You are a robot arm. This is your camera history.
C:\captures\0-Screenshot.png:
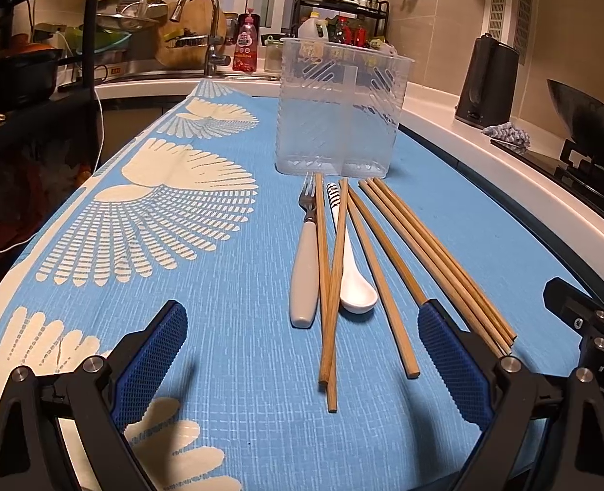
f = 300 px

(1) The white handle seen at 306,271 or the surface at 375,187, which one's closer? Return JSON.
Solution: {"value": "white handle seen at 306,271"}
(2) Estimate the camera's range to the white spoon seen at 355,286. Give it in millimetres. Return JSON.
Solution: {"value_mm": 182}
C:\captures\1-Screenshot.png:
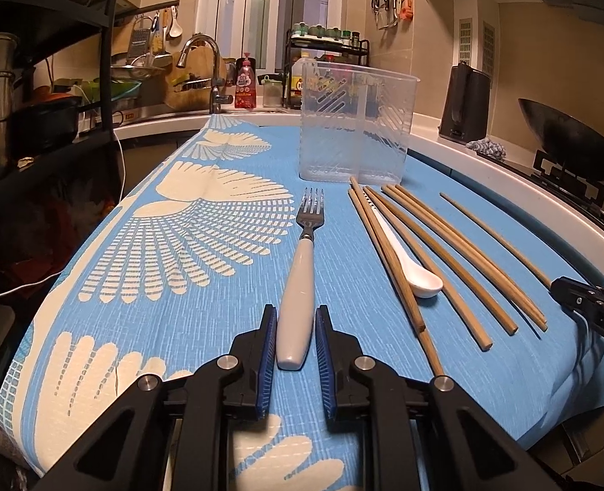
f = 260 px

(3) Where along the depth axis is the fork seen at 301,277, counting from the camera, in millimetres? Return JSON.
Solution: {"value_mm": 151}
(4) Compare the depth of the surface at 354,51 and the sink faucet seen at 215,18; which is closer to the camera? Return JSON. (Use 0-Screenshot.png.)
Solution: {"value": "surface at 354,51"}
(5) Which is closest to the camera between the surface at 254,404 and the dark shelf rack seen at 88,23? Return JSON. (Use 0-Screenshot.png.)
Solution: {"value": "surface at 254,404"}
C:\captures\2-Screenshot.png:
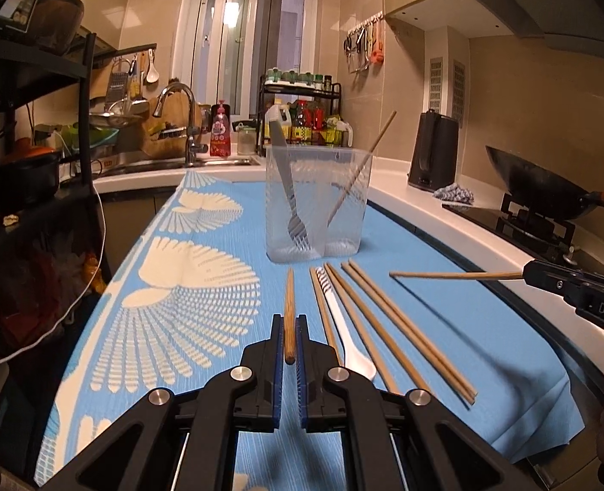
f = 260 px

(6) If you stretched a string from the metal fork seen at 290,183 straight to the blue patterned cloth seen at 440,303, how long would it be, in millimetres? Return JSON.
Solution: {"value_mm": 243}
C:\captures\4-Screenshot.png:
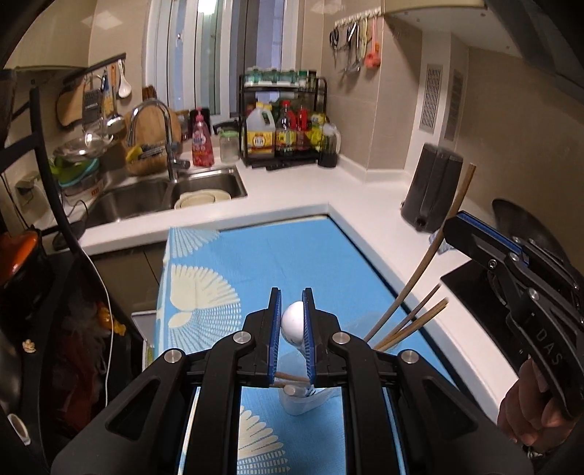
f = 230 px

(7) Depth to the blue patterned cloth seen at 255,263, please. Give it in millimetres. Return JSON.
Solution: {"value_mm": 530}
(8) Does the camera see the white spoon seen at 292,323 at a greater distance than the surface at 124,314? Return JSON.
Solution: {"value": false}
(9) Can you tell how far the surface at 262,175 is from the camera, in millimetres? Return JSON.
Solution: {"value_mm": 876}
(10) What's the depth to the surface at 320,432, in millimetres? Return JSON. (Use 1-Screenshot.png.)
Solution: {"value_mm": 80}
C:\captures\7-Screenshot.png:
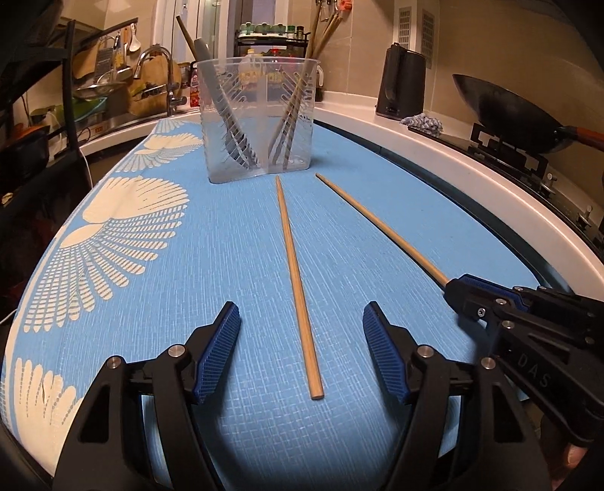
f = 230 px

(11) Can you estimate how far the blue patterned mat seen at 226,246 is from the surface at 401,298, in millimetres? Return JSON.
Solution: {"value_mm": 134}
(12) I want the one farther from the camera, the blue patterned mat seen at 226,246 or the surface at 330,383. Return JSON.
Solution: {"value": "blue patterned mat seen at 226,246"}
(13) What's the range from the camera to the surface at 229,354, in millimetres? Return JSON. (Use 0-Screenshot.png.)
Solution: {"value_mm": 143}
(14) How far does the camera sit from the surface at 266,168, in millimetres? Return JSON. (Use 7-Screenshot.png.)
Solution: {"value_mm": 292}
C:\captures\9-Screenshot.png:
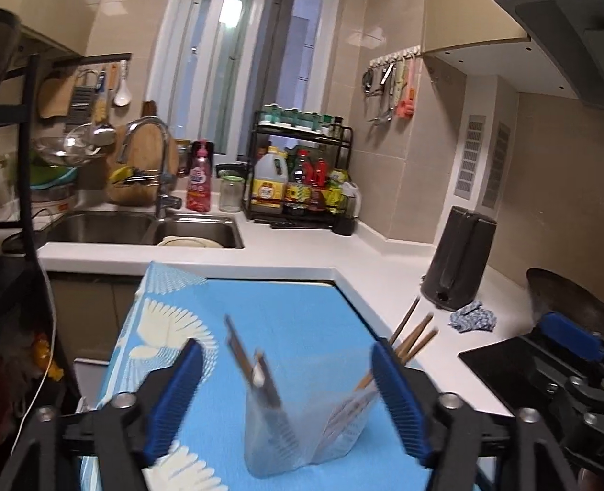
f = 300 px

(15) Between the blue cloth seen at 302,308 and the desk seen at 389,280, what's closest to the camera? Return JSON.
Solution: {"value": "blue cloth"}
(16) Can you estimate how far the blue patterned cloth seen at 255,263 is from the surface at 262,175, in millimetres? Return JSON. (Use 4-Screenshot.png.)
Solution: {"value_mm": 467}
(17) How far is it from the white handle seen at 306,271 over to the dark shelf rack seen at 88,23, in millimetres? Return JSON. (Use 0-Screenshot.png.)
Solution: {"value_mm": 863}
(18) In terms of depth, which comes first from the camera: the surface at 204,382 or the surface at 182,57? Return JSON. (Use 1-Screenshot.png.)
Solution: {"value": "surface at 204,382"}
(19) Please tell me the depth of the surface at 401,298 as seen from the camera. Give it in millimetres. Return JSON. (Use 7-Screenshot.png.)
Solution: {"value_mm": 139}
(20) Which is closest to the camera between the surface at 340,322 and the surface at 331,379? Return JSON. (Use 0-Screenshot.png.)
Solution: {"value": "surface at 331,379"}
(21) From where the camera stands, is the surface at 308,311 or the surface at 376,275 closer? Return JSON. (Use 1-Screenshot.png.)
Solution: {"value": "surface at 308,311"}
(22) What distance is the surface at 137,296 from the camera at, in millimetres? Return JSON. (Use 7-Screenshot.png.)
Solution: {"value_mm": 128}
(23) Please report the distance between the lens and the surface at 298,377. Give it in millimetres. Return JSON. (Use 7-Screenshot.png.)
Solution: {"value_mm": 98}
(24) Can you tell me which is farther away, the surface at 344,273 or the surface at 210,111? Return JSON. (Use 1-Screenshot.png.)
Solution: {"value": "surface at 210,111"}
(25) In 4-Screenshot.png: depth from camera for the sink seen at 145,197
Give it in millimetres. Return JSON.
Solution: {"value_mm": 862}
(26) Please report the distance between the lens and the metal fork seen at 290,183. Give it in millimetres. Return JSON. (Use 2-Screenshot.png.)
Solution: {"value_mm": 327}
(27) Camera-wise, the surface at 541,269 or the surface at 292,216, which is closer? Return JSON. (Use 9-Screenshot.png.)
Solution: {"value": "surface at 541,269"}
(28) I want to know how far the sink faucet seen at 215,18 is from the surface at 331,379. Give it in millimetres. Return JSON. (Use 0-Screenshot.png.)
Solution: {"value_mm": 1263}
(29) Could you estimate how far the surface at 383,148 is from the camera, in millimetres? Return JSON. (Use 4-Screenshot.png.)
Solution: {"value_mm": 790}
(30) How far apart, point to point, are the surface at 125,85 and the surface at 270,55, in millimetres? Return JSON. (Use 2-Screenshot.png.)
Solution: {"value_mm": 802}
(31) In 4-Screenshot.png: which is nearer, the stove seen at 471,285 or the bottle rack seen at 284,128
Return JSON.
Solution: {"value": "stove"}
